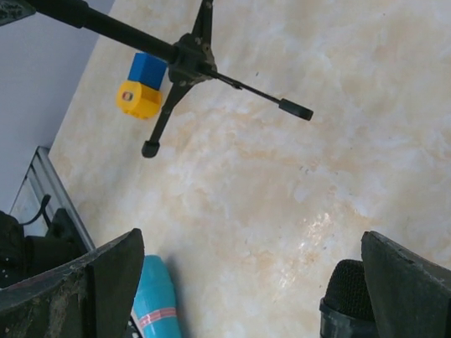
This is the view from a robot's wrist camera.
Looking at this frame, how far are the fingertips from the light blue microphone in mm? Number only.
251
